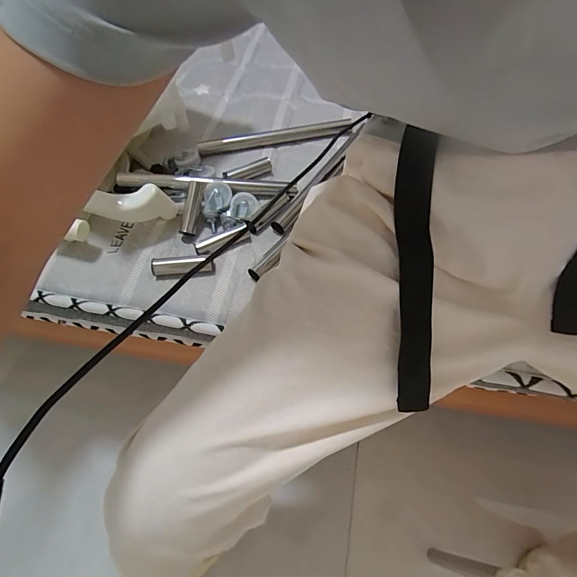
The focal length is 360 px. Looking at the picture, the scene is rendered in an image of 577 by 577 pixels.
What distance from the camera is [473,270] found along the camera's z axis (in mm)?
341

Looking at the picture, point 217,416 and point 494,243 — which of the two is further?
point 494,243

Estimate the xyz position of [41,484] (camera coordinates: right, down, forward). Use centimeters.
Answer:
(-44.6, 35.3, 65.5)

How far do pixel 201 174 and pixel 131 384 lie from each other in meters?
0.554

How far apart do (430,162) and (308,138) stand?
331 mm

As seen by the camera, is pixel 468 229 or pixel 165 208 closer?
pixel 468 229

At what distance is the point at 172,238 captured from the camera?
48.9 cm

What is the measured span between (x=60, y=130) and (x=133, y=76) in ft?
0.133

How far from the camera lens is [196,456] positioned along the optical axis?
0.854ft

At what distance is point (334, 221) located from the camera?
344mm

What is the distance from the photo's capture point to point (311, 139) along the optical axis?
1.958 ft

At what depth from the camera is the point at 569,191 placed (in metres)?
0.291

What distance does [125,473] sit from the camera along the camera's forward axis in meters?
0.268

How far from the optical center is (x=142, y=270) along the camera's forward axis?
0.459 m

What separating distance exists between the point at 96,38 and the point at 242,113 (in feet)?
1.812

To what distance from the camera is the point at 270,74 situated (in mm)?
710

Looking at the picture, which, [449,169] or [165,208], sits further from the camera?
[165,208]

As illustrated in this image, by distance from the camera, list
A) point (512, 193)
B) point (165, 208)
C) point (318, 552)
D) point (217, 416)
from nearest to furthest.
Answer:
point (217, 416)
point (512, 193)
point (165, 208)
point (318, 552)

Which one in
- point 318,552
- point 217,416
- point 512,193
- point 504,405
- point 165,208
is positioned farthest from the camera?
point 504,405

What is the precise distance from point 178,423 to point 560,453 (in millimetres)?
725

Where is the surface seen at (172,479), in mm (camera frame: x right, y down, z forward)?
(-82, 135, 256)

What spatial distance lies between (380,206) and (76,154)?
253mm

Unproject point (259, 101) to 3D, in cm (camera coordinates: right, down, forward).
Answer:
(-5.4, -34.9, 67.6)
